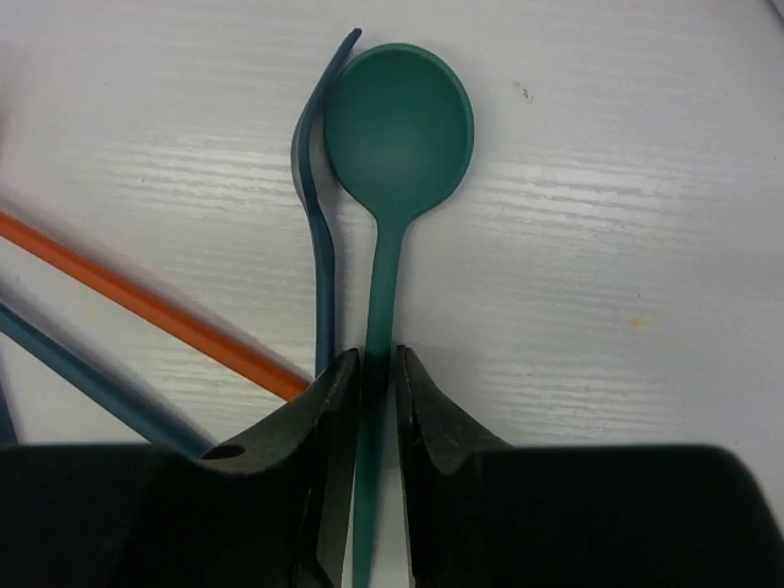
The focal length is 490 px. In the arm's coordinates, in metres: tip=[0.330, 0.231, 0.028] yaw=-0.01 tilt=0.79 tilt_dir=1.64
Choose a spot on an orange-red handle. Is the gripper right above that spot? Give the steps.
Orange-red handle: pixel (240, 358)
Going straight down, the gripper lands at: (377, 360)
Offset right in the picture ≈ -0.041 m
Offset up in the picture ≈ 0.002 m
Picture right, in the arm's axes = (cos(yaw), sin(yaw)) = (cos(-0.01), sin(-0.01)) = (1.000, -0.010)
Picture up, in the arm's axes = (-sin(yaw), cos(yaw)) = (0.010, 1.000)
Move = offset right × picture right + offset up × picture up = -0.041 × (1.000, -0.010) + 0.002 × (0.010, 1.000) = (-0.041, 0.002) m
New position = tip + move = (0.330, 0.231) + (-0.041, 0.002) = (0.289, 0.233) m
Length of the move = √((-0.041)² + 0.002²) = 0.041 m
Lined up (within 0.02 m)? 0.041 ≥ 0.02, so no
